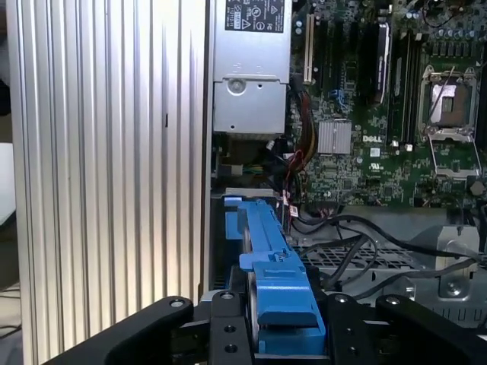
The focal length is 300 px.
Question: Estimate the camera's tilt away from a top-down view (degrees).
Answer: 4 deg.

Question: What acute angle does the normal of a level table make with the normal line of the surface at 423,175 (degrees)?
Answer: 2 deg.

